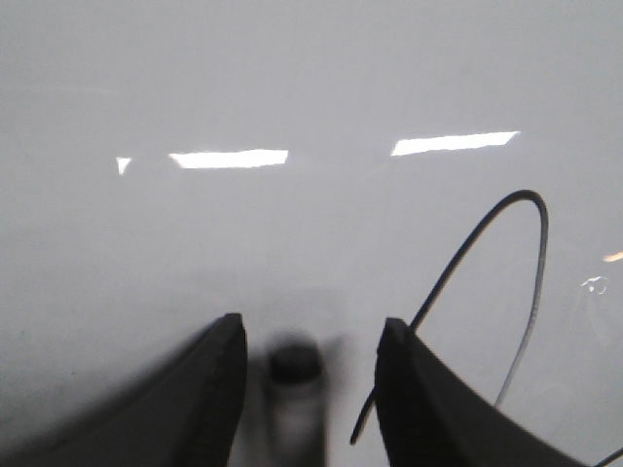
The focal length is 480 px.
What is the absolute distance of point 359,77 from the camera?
112mm

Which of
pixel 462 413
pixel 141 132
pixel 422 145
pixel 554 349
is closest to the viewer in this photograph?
pixel 462 413

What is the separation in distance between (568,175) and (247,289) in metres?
0.104

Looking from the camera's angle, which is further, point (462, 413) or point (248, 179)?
point (248, 179)

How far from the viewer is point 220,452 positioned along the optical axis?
91 mm

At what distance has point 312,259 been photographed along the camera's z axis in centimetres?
11.8

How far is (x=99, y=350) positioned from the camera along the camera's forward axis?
101 mm

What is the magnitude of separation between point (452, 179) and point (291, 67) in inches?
2.13

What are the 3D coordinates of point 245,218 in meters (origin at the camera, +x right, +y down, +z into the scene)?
(-0.015, 0.001, 0.108)

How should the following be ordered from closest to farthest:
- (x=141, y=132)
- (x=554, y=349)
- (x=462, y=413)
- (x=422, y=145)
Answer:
(x=462, y=413)
(x=141, y=132)
(x=422, y=145)
(x=554, y=349)

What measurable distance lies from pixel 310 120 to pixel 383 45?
25mm

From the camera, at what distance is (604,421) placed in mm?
183

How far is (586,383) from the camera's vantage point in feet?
0.568

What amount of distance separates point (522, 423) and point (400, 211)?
9.4 cm

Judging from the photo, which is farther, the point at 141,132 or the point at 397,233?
the point at 397,233

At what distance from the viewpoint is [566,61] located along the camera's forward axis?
137 mm

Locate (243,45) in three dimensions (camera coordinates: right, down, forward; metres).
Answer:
(-0.014, -0.035, 0.100)

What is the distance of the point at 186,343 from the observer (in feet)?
0.357

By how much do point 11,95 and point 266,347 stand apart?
0.260 ft

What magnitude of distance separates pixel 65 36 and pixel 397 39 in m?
0.071

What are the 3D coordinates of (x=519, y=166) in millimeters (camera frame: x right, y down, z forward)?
(60, -14, 139)

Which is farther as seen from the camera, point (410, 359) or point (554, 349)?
point (554, 349)

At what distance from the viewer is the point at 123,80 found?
92 mm
